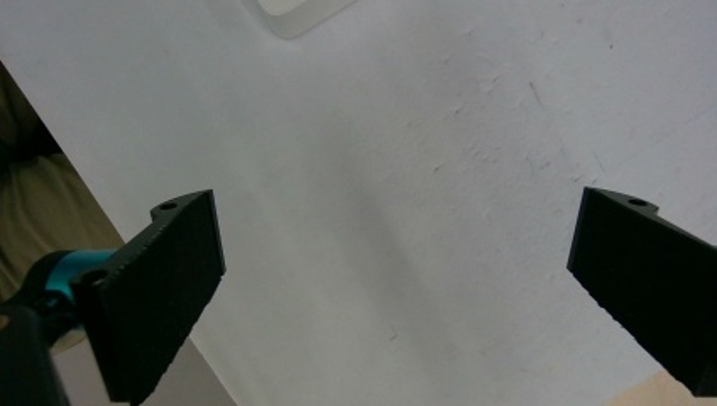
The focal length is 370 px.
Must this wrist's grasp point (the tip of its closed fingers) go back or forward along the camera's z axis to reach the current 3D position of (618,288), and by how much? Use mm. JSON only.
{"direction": "back", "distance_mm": 29}

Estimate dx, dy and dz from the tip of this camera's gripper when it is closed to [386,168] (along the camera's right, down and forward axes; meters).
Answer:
(0.007, -0.025, 0.090)

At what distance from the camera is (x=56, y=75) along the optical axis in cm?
19.5

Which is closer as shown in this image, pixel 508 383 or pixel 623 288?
pixel 623 288

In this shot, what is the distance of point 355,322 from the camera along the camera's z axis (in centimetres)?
20.9

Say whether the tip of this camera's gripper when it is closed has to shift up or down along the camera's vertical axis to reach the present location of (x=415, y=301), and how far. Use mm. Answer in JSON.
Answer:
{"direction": "down", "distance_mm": 50}

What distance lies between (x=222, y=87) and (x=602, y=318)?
0.827 ft

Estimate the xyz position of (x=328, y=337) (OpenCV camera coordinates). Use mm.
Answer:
(-17, 77, 209)

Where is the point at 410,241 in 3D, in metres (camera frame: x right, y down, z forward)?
(0.029, 0.022, 0.206)

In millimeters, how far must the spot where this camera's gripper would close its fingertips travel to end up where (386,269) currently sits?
100

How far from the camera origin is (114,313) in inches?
2.37

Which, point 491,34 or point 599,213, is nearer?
point 599,213

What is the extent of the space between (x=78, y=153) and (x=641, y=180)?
0.313 m

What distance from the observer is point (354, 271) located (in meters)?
0.206

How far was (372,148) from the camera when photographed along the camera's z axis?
20.2 cm

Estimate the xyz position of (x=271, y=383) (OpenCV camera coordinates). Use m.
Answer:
(-0.050, 0.104, 0.211)

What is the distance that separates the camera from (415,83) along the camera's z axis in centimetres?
20.0

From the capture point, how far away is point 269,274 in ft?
0.675

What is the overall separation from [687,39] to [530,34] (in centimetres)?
8.7

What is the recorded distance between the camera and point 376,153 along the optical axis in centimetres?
20.2

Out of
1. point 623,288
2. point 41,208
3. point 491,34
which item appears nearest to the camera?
point 623,288

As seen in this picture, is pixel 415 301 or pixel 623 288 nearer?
pixel 623 288

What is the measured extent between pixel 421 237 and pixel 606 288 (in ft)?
0.400

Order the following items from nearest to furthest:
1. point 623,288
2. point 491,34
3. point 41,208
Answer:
point 623,288
point 491,34
point 41,208

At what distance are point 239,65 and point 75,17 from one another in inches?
3.51

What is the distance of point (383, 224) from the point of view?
0.672 feet

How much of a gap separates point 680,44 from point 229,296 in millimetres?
286
